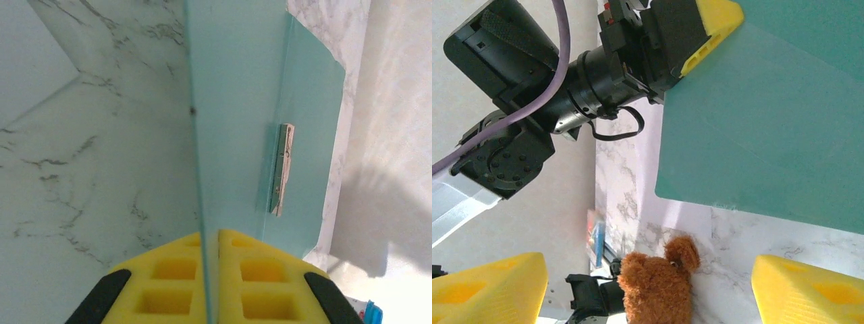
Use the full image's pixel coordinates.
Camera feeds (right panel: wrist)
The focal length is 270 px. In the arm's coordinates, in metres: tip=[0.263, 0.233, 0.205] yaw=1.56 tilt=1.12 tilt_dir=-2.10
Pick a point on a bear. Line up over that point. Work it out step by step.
Bear: pixel (658, 287)
Spot straight below the gripper: (857, 226)
Error right in the image ≈ -0.214 m
Error up in the image ≈ -0.114 m
Image right, in the arm's axes = (cos(yaw), sin(yaw)) = (cos(1.56), sin(1.56)) = (0.011, 1.000)
Image up, in the arm's axes = (-sin(yaw), cos(yaw)) = (-1.000, 0.011)
Move = error right · image right + error up · image up = -0.214 · (0.011, 1.000) + (-0.114) · (-1.000, 0.011) = (0.112, -0.215) m
Target = tip + move = (0.263, 0.233) + (0.112, -0.215) = (0.375, 0.018) m
Distance to move = √(0.112² + (-0.215)²) = 0.242 m
Lined up before the move (within 0.02 m)? 0.242 ≥ 0.02, so no
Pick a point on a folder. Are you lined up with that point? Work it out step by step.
Folder: pixel (756, 121)
Spot straight below the gripper: (857, 226)
Error right in the image ≈ -0.047 m
Error up in the image ≈ 0.069 m
Image right, in the arm's axes = (cos(yaw), sin(yaw)) = (cos(1.56), sin(1.56)) = (0.011, 1.000)
Image up, in the arm's axes = (-sin(yaw), cos(yaw)) = (-1.000, 0.011)
Move = error right · image right + error up · image up = -0.047 · (0.011, 1.000) + 0.069 · (-1.000, 0.011) = (-0.070, -0.046) m
Target = tip + move = (0.263, 0.233) + (-0.070, -0.046) = (0.193, 0.187) m
Distance to move = √((-0.070)² + (-0.046)²) = 0.084 m
Lined up (within 0.02 m)? 0.084 ≥ 0.02, so no
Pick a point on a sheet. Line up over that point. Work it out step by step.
Sheet: pixel (685, 219)
Spot straight below the gripper: (857, 226)
Error right in the image ≈ -0.237 m
Error up in the image ≈ -0.036 m (as if seen from straight overhead; perspective puts the point's pixel above the landing spot)
Image right, in the arm's axes = (cos(yaw), sin(yaw)) = (cos(1.56), sin(1.56)) = (0.011, 1.000)
Image up, in the arm's axes = (-sin(yaw), cos(yaw)) = (-1.000, 0.011)
Move = error right · image right + error up · image up = -0.237 · (0.011, 1.000) + (-0.036) · (-1.000, 0.011) = (0.033, -0.237) m
Target = tip + move = (0.263, 0.233) + (0.033, -0.237) = (0.296, -0.004) m
Distance to move = √(0.033² + (-0.237)²) = 0.239 m
Lined up before the move (within 0.02 m)? 0.239 ≥ 0.02, so no
